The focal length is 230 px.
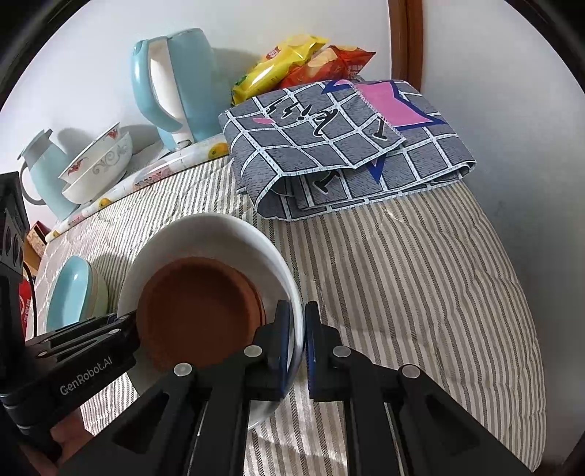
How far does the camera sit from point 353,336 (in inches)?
5.96

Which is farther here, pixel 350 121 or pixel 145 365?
pixel 350 121

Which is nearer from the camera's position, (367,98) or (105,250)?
(367,98)

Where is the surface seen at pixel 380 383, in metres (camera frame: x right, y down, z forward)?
(0.029, 0.045, 0.064)

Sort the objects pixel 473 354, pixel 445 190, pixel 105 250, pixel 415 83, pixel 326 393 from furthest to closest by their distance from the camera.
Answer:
1. pixel 415 83
2. pixel 105 250
3. pixel 445 190
4. pixel 473 354
5. pixel 326 393

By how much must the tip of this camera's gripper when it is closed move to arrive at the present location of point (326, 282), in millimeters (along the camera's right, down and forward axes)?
(22, -11, 48)

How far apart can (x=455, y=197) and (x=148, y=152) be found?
21.51 inches

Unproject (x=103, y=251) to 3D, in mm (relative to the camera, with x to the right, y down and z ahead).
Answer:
(-288, 2, 245)

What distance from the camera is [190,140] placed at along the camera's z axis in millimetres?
287

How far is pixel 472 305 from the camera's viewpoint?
0.14m

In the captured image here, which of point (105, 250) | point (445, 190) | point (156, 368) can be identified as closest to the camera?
point (156, 368)

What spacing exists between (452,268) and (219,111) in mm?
366

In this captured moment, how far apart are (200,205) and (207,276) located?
6.19 inches

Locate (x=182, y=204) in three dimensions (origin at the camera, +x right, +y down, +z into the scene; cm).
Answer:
(-14.6, -5.8, 25.8)

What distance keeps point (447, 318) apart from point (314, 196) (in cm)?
16.0

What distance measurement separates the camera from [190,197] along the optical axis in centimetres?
26.0

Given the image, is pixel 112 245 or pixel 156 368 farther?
pixel 112 245

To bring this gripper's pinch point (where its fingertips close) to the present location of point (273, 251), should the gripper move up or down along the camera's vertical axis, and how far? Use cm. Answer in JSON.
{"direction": "up", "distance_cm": 3.6}

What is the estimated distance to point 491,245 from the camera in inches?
6.54

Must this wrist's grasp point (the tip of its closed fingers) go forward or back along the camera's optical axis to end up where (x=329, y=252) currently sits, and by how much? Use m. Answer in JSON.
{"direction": "forward", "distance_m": 0.060}

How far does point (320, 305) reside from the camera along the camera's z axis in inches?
6.60

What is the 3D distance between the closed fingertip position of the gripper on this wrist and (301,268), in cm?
6.1

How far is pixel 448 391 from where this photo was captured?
0.11 meters

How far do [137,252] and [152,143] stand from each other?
13.55 inches

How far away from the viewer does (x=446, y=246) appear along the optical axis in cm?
17.6

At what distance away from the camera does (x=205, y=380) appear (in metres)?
0.06

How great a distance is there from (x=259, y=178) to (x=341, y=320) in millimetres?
128
